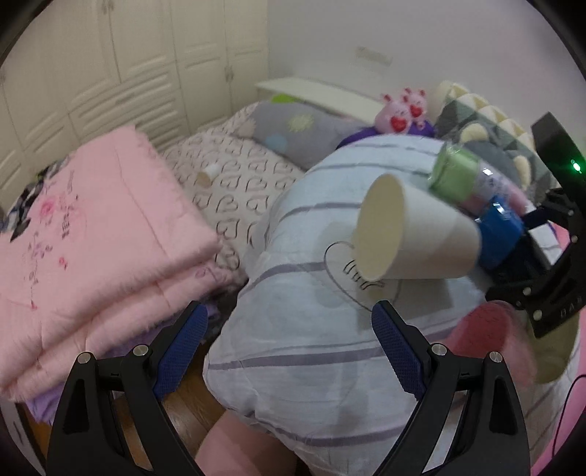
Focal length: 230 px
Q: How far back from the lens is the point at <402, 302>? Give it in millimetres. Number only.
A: 148
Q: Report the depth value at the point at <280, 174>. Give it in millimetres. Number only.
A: 892
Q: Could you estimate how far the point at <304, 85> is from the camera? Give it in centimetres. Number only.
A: 122.5
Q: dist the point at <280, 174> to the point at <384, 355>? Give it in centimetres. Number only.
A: 84.6
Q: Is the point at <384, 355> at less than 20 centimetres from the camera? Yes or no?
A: yes
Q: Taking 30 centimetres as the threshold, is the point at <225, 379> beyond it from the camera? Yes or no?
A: no
